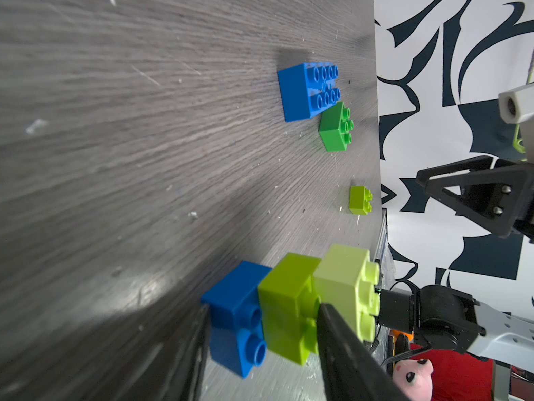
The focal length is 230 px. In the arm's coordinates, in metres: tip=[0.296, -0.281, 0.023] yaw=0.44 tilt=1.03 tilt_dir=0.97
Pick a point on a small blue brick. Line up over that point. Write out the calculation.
Small blue brick: pixel (235, 311)
Going straight down, the gripper lands at: (256, 318)
Error right in the image: about -0.018 m
Error up in the image: about 0.012 m
Image right, in the arm's axes = (cos(yaw), sin(yaw)) = (cos(0.44), sin(0.44)) = (0.905, 0.426)
Image up, in the arm's axes = (-sin(yaw), cos(yaw)) = (-0.426, 0.905)
Move = error right * image right + error up * image up = -0.018 * (0.905, 0.426) + 0.012 * (-0.426, 0.905) = (-0.021, 0.003) m
Goal = tip + move = (0.296, -0.281) + (-0.021, 0.003) = (0.275, -0.278) m
Length of the move = sqrt((-0.021)^2 + 0.003^2) = 0.021 m
Lined up to begin with (within 0.02 m)? 0.021 >= 0.02, so no
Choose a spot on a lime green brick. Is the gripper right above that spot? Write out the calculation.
Lime green brick: pixel (285, 311)
Going straight down, the gripper lands at: (256, 318)
Error right in the image: about -0.005 m (as if seen from straight overhead; perspective puts the point's pixel right of the landing spot)
Error up in the image: about 0.009 m
Image right, in the arm's axes = (cos(yaw), sin(yaw)) = (cos(0.44), sin(0.44)) = (0.905, 0.426)
Image up, in the arm's axes = (-sin(yaw), cos(yaw)) = (-0.426, 0.905)
Move = error right * image right + error up * image up = -0.005 * (0.905, 0.426) + 0.009 * (-0.426, 0.905) = (-0.008, 0.006) m
Goal = tip + move = (0.296, -0.281) + (-0.008, 0.006) = (0.288, -0.275) m
Length of the move = sqrt((-0.008)^2 + 0.006^2) = 0.010 m
Lined up (within 0.02 m)? 0.010 < 0.02, so yes
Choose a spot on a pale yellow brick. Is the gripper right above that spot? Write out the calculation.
Pale yellow brick: pixel (341, 275)
Going straight down, the gripper lands at: (256, 318)
Error right in the image: about 0.013 m
Error up in the image: about 0.020 m
Image right, in the arm's axes = (cos(yaw), sin(yaw)) = (cos(0.44), sin(0.44)) = (0.905, 0.426)
Image up, in the arm's axes = (-sin(yaw), cos(yaw)) = (-0.426, 0.905)
Move = error right * image right + error up * image up = 0.013 * (0.905, 0.426) + 0.020 * (-0.426, 0.905) = (0.003, 0.024) m
Goal = tip + move = (0.296, -0.281) + (0.003, 0.024) = (0.299, -0.257) m
Length of the move = sqrt(0.003^2 + 0.024^2) = 0.024 m
Lined up (within 0.02 m)? 0.024 >= 0.02, so no
